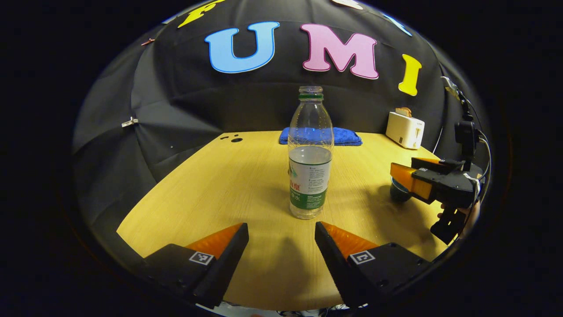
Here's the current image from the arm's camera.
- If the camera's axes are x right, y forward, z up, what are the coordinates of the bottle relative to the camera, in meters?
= 0.033, 0.149, 0.034
